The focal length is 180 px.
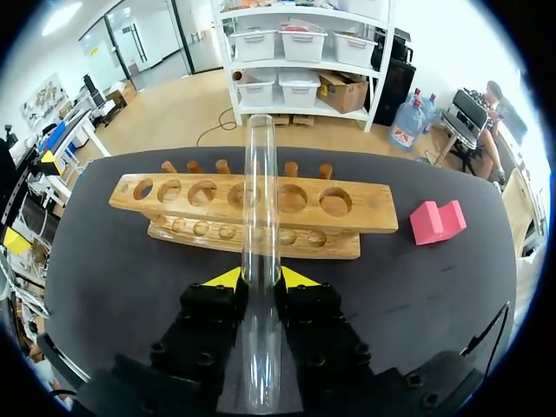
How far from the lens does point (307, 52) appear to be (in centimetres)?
85.7

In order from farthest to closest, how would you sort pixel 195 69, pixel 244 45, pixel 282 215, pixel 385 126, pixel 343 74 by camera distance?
pixel 195 69 → pixel 385 126 → pixel 343 74 → pixel 244 45 → pixel 282 215

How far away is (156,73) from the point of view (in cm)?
271.9

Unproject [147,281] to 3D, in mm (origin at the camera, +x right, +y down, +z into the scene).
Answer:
(-141, 94, 169)

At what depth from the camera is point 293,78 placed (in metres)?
1.16

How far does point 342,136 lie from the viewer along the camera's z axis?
1.34 meters

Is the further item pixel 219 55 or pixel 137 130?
pixel 219 55

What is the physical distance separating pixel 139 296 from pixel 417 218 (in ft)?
1.14

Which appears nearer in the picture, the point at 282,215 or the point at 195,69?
the point at 282,215

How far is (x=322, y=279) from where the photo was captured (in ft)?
0.54

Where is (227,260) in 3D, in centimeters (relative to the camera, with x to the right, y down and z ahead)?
(-4.1, 6.1, 18.1)

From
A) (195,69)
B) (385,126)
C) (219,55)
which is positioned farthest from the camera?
(195,69)

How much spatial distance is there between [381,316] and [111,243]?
0.36 m

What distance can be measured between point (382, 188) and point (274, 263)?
0.09m

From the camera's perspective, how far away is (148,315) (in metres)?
0.15

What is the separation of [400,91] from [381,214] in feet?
5.61

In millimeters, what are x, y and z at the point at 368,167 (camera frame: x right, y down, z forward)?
(146, -49, 230)

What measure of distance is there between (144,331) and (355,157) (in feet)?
1.18

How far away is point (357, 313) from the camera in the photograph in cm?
14.1

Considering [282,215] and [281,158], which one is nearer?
[282,215]

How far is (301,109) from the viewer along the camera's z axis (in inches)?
51.14

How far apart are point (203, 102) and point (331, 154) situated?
2099 millimetres

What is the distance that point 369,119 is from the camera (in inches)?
49.71
